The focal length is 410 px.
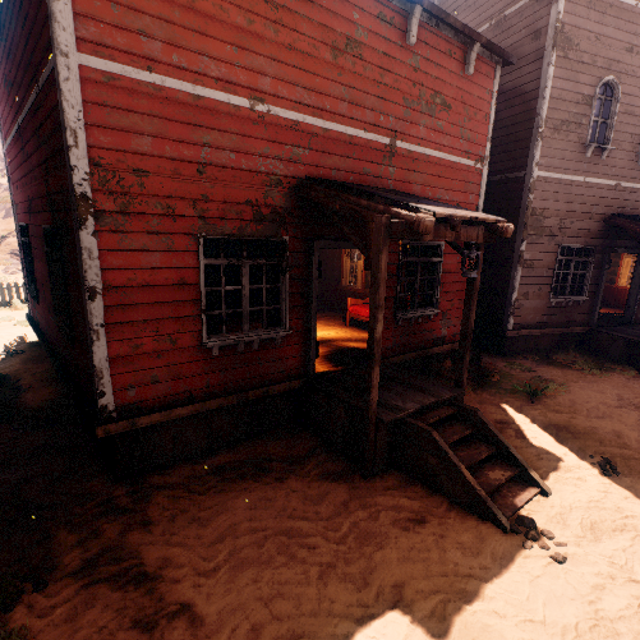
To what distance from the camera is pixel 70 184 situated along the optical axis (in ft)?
15.2

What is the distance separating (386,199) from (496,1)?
1001cm

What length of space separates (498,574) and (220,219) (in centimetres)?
538

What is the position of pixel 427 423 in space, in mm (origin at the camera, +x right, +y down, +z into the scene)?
(1592, 1541, 5860)

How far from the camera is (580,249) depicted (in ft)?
37.4

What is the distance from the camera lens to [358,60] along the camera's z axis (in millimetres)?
6621

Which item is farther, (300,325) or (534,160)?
(534,160)

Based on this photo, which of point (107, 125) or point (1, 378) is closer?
point (107, 125)

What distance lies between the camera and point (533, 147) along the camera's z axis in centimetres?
1005

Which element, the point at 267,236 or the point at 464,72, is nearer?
the point at 267,236

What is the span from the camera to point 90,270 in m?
4.78

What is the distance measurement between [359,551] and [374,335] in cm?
253

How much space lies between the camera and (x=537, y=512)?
196 inches

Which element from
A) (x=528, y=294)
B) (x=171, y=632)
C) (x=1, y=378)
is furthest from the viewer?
(x=528, y=294)

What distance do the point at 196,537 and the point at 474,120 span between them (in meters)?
9.08

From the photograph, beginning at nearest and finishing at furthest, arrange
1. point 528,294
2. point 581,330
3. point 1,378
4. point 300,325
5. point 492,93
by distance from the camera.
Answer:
point 300,325
point 1,378
point 492,93
point 528,294
point 581,330

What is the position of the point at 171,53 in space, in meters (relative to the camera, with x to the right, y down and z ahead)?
(-1.67, -3.02, 4.98)

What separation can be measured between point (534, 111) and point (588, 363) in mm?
6477

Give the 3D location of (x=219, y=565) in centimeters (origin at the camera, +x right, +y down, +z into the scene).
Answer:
(-104, 256, 413)

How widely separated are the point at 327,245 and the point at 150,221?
2.70 m

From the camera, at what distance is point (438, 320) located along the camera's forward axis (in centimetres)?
922

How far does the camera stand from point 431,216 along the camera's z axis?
473 cm

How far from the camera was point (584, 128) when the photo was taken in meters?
10.4
